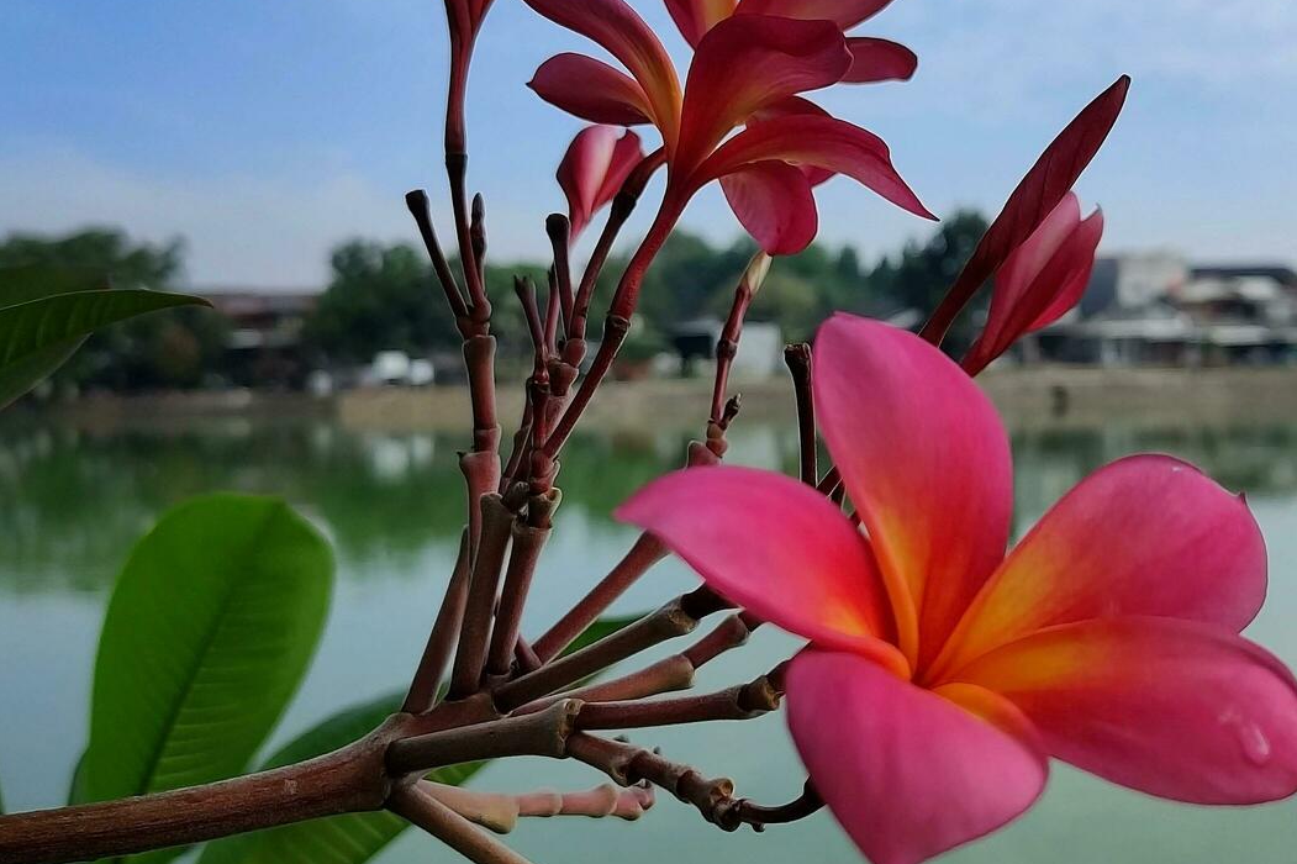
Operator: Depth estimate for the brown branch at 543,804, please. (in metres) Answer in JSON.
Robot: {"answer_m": 0.260}
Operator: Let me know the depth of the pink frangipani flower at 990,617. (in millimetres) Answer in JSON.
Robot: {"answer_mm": 194}
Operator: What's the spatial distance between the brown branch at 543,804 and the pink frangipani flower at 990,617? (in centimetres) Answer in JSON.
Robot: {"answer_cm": 9.9}
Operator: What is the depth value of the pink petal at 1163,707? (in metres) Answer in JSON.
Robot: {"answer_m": 0.176}
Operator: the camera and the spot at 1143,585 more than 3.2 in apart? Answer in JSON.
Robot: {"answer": true}
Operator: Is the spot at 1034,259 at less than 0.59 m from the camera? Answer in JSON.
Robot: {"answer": true}
